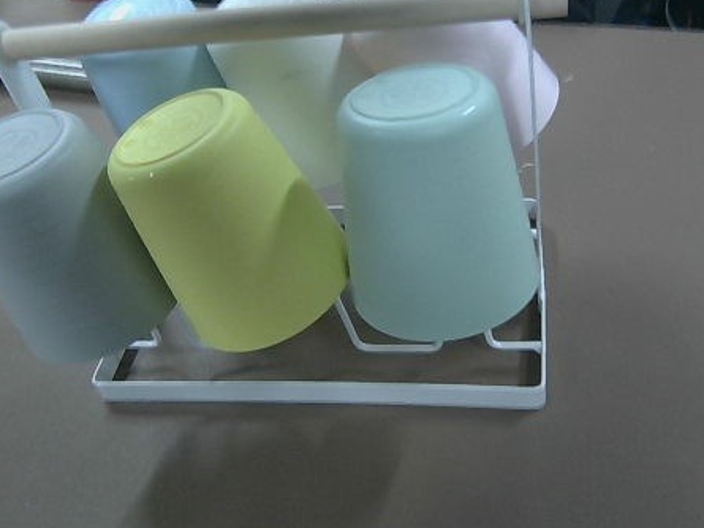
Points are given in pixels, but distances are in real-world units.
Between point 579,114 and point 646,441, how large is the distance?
0.821 ft

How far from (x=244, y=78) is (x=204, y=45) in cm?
2.2

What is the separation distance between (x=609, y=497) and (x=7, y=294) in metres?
0.256

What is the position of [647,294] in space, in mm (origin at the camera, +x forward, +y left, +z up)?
(372, -152, -16)

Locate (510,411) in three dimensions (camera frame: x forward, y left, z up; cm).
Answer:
(34.1, -7.3, -6.9)

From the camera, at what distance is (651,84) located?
0.498 metres

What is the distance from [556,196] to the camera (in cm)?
43.8

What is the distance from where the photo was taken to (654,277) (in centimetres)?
38.0

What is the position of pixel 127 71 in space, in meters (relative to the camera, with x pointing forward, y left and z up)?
(0.320, 0.097, 0.083)

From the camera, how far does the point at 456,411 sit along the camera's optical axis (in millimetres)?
346

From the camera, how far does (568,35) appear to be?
56.1 cm

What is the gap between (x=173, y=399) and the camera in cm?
38.1

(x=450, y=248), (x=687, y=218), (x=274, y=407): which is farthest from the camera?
(x=687, y=218)

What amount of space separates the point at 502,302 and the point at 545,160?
0.219 meters

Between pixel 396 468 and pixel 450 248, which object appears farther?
pixel 396 468

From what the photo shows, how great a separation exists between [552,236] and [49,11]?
0.593 meters

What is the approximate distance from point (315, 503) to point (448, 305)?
0.119 meters

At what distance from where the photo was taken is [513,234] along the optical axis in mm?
267

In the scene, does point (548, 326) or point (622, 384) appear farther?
point (548, 326)

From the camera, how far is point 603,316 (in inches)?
14.49

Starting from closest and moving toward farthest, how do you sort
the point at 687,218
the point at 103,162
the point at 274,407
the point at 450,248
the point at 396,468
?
the point at 450,248
the point at 103,162
the point at 396,468
the point at 274,407
the point at 687,218

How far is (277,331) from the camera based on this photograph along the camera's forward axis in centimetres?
29.1

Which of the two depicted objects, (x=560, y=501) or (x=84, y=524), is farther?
(x=84, y=524)
